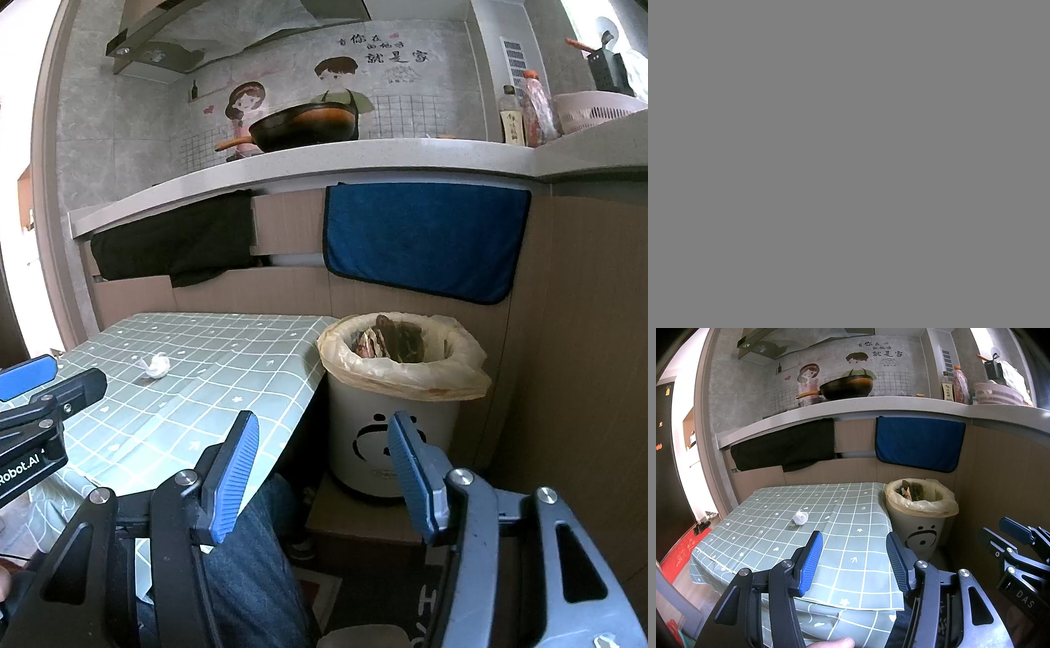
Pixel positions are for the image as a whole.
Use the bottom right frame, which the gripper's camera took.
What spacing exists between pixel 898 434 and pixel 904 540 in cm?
37.8

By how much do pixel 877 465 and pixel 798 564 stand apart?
558 mm

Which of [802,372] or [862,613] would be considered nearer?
[862,613]

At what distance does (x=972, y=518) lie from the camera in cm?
47.9

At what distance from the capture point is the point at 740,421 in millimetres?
798

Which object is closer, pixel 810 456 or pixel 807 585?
pixel 807 585

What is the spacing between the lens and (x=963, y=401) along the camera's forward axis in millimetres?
529

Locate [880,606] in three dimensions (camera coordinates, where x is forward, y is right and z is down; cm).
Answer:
(18.0, 4.0, 16.9)

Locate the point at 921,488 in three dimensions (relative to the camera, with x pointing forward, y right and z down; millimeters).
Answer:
(567, 271, -22)

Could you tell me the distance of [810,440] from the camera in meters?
0.573

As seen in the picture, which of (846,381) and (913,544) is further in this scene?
(846,381)

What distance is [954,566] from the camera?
1.928 feet

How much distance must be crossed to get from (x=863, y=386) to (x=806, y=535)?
756mm

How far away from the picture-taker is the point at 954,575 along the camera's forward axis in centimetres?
6.4

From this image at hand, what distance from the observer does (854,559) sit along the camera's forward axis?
0.285m

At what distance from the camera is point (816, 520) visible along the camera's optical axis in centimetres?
41.7

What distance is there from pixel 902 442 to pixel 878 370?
29.95 inches
